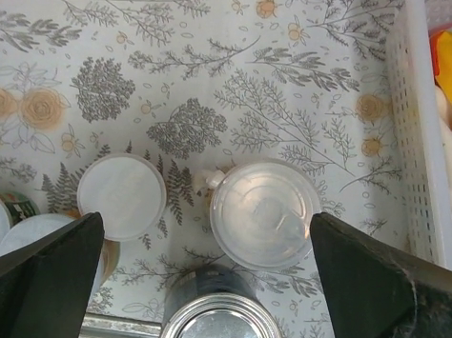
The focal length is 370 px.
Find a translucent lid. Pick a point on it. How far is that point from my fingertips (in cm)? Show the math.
Where the fingertips would meet: pixel (207, 222), depth ≈ 14.9 cm
Translucent lid: pixel (264, 207), depth ≈ 21.6 cm
Ahead = object depth - fingertip depth = 21.6 - 14.9 = 6.7 cm
Right of the fingertips ≈ 3.3 cm
Down from the fingertips ≈ 0.0 cm
Distance = √(ahead² + right² + down²) = √(6.7² + 3.3² + 0.0²) = 7.5 cm
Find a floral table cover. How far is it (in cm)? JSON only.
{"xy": [190, 56], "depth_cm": 36.2}
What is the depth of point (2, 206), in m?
0.279
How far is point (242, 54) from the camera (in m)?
0.365
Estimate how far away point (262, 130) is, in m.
0.363
